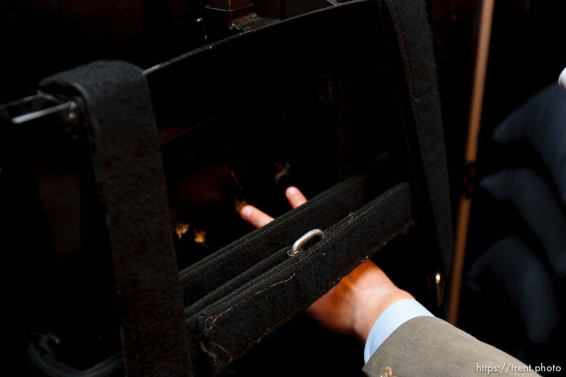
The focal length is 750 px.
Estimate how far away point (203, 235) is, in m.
0.839
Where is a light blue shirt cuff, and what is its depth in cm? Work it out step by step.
Pixel: (392, 322)
Endpoints: (363, 350), (416, 300)
Apparent size = sqrt((416 - 363)^2 + (350 - 300)^2) = 73 px
Physical size: about 7.5 cm
Depth = focal length * physical size / apparent size = 750 * 7.5 / 73 = 77.1 cm
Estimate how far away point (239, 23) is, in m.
0.720
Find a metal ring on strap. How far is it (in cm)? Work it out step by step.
Pixel: (304, 241)
Endpoints: (287, 253), (320, 229)
Apparent size = sqrt((320 - 287)^2 + (253 - 229)^2) = 41 px
Physical size: about 3.8 cm
Depth = focal length * physical size / apparent size = 750 * 3.8 / 41 = 69.5 cm
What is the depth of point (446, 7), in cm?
110.5
